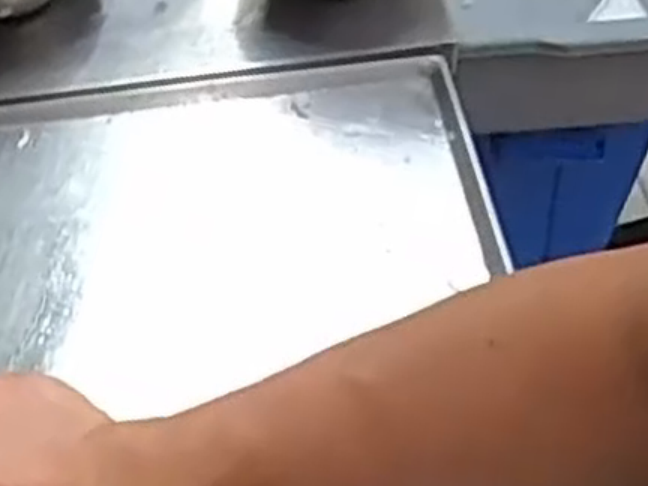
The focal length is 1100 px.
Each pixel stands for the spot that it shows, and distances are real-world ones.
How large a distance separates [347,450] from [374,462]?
0.011 metres

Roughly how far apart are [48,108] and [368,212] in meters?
0.267

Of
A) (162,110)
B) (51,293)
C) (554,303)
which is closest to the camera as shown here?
(554,303)

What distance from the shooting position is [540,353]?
0.422 meters

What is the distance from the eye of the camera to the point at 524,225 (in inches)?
50.56

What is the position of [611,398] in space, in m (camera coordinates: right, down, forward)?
(0.101, 0.055, 0.417)

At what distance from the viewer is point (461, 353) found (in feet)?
1.430

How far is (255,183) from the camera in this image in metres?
0.818

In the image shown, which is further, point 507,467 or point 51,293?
point 51,293

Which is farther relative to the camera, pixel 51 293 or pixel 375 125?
pixel 375 125

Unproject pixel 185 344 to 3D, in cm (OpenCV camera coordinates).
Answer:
(-9.7, 7.0, 76.8)

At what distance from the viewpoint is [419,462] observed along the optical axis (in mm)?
442

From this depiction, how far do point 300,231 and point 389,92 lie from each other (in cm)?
14.6

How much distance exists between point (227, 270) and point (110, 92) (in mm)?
180

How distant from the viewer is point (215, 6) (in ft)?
2.996

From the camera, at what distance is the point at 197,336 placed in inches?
30.39

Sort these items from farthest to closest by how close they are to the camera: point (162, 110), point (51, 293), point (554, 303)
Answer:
point (162, 110) > point (51, 293) > point (554, 303)

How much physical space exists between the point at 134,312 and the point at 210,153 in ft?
0.458

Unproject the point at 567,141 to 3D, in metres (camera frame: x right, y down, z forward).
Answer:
(0.256, -0.110, 1.211)

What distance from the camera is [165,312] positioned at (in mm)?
776

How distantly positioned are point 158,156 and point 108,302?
12.7 cm

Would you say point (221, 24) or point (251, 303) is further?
point (221, 24)

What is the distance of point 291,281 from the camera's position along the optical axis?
79.2 cm
